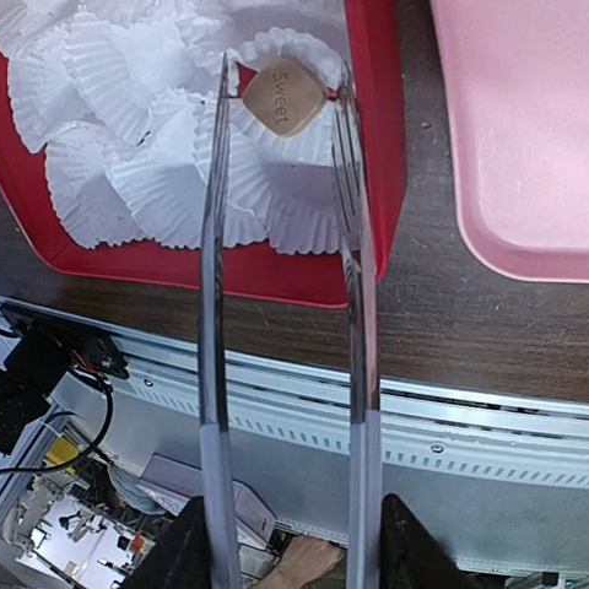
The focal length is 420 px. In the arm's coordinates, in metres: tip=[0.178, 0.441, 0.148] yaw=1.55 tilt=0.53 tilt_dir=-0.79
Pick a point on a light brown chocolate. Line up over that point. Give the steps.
Light brown chocolate: at (282, 96)
Where the gripper would land: (403, 215)
Gap right in the image ≈ -0.046 m
Gap up in the image ≈ 0.056 m
Image right, in the arm's axes = (cos(yaw), sin(yaw)) = (cos(1.55), sin(1.55)) = (0.021, 1.000)
Image up, in the arm's axes = (-sin(yaw), cos(yaw)) = (-1.000, 0.021)
Move = gap right · image right + gap up · image up = -0.046 · (0.021, 1.000) + 0.056 · (-1.000, 0.021) = (-0.057, -0.045) m
Goal = tip + move = (0.178, 0.441) + (-0.057, -0.045) = (0.121, 0.396) m
Length of the move = √((-0.057)² + (-0.045)²) = 0.073 m
Lined up already (within 0.02 m)? 0.073 ≥ 0.02, so no
